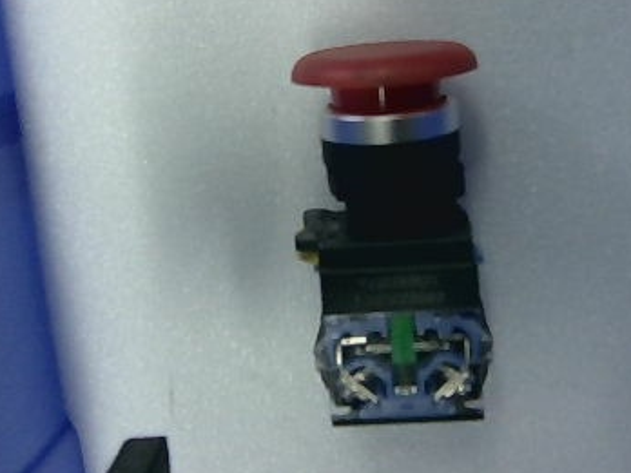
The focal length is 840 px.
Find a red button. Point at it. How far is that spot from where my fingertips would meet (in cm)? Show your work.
Where the fingertips would meet: at (434, 453), depth ≈ 16.0 cm
Red button: at (374, 77), depth ≈ 16.2 cm
Ahead = object depth − fingertip depth = 16.2 − 16.0 = 0.2 cm
Right of the fingertips ≈ -1.1 cm
Down from the fingertips ≈ -7.2 cm
Total distance = √(ahead² + right² + down²) = √(0.2² + (-1.1)² + (-7.2)²) = 7.3 cm
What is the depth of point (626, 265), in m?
0.20
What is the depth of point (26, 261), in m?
0.20
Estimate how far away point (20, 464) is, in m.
0.19
